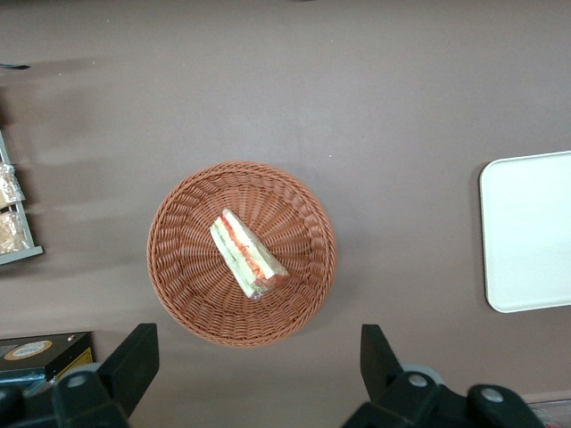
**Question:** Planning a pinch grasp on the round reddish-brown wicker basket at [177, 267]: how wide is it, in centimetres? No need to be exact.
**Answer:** Approximately 29 cm.

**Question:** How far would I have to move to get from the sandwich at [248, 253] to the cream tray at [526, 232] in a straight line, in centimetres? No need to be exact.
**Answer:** Approximately 48 cm.

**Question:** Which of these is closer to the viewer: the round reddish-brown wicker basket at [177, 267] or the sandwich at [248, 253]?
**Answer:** The sandwich, I think.

